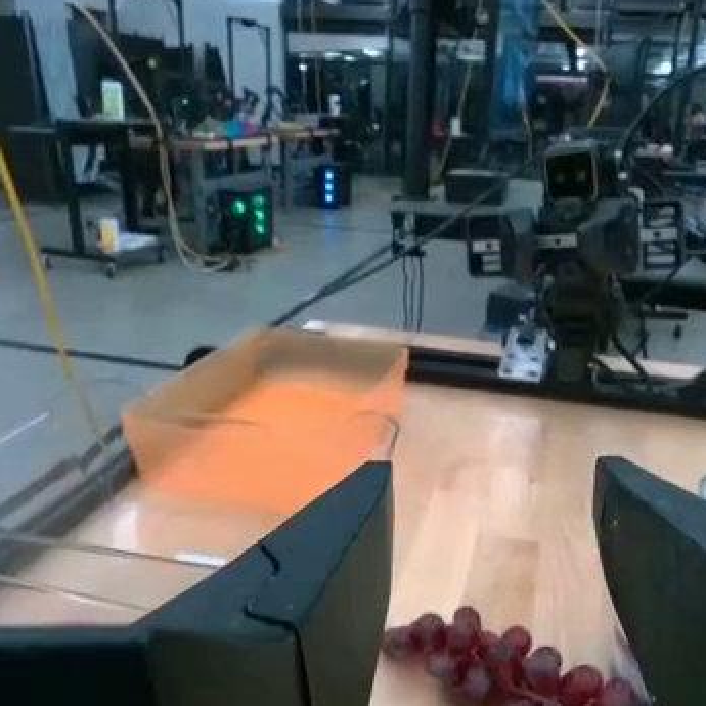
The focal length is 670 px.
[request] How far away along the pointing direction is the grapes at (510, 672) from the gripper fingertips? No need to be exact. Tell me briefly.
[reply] 7 inches forward.
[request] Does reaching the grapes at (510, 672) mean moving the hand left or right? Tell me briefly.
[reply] Right!
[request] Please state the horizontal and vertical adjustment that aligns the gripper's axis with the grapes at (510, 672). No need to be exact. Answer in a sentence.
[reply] You'd move 1 inch right and 9 inches down.
